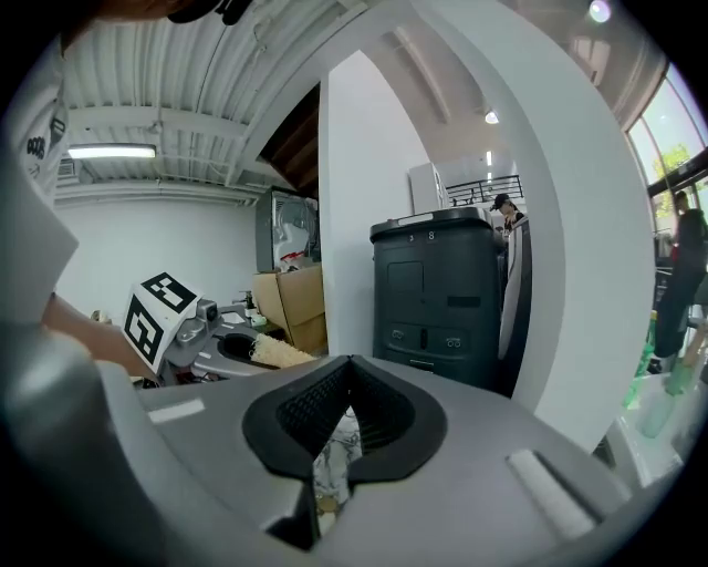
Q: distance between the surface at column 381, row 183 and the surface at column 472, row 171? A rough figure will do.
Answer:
5.0 m
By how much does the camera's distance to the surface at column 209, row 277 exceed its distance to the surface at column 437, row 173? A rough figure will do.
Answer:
0.9 m
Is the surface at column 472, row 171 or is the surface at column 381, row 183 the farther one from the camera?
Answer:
the surface at column 472, row 171
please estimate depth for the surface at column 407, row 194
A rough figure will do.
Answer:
1.5 m
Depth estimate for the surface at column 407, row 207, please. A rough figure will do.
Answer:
1.5 m
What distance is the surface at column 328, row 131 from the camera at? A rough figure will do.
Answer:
0.8 m
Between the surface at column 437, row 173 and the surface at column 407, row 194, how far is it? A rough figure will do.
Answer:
0.5 m
